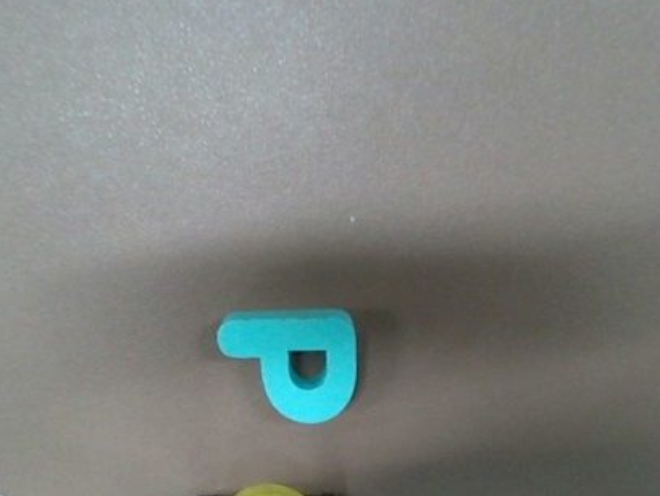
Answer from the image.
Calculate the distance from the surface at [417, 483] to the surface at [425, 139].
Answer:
8.3 cm
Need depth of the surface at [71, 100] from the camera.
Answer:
14.2 cm
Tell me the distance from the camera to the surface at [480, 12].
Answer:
14.1 cm
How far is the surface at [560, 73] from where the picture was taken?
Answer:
14.2 cm
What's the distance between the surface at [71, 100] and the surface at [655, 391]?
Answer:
15.2 cm
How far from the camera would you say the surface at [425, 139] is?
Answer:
14.3 cm
